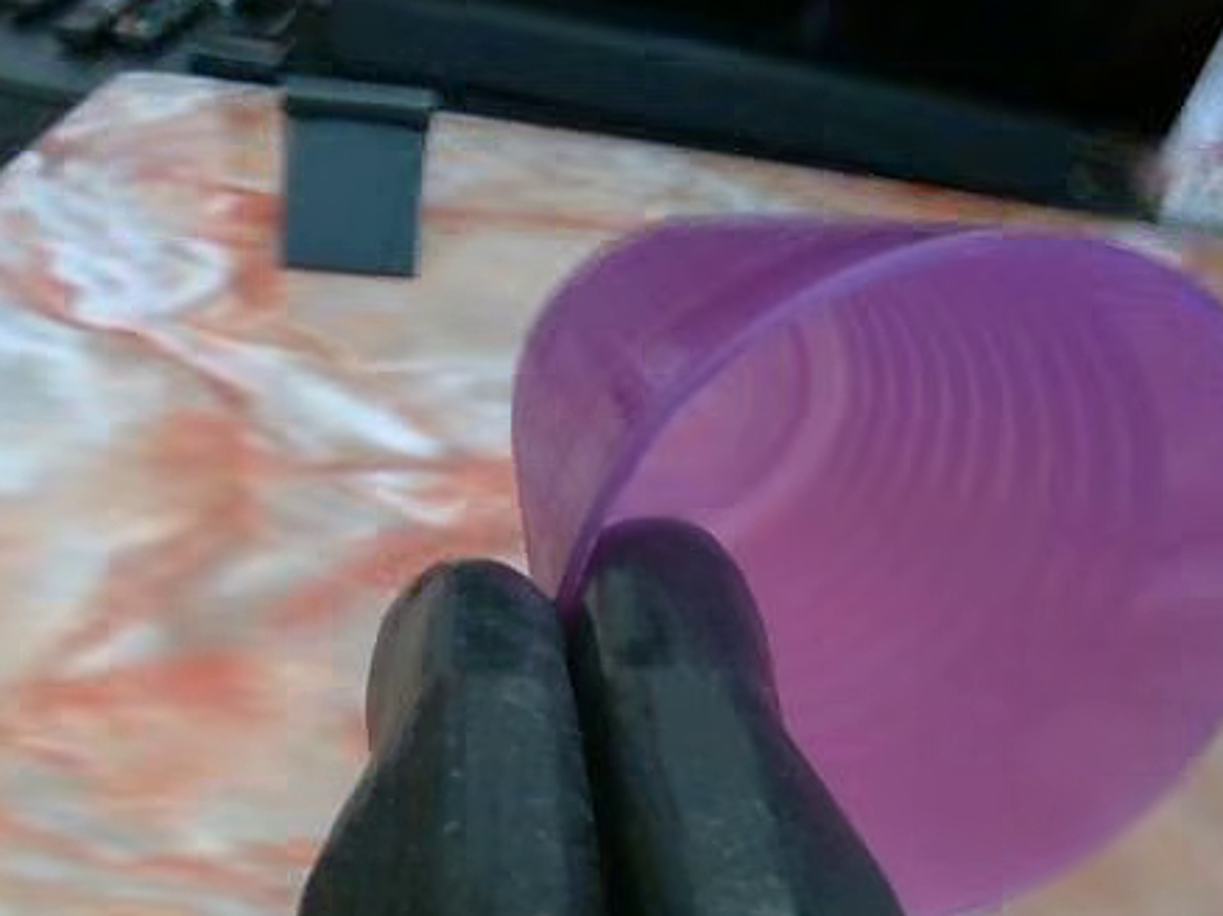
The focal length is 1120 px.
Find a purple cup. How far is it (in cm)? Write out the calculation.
Pixel: (998, 462)
Opposite edges: (646, 232), (1209, 737)
Size in the image = √((1209 − 646)² + (737 − 232)²) = 756 px
Actual size ≈ 9.2 cm
Distance = focal length × actual size ÷ size in the image = 1120 × 9.2 ÷ 756 = 13.6 cm
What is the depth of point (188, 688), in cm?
32.2
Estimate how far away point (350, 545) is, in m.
0.379
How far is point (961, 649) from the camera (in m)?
0.147
